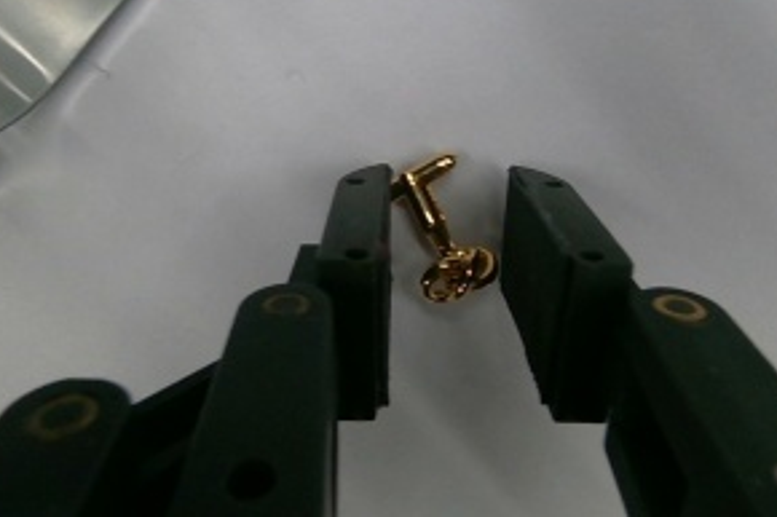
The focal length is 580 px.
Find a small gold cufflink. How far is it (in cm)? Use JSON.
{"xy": [440, 239], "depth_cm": 10.9}
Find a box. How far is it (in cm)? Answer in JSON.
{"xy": [6, 22], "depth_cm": 10.2}
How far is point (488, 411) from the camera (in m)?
0.121
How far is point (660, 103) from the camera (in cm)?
10.8
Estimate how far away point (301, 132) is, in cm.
10.8
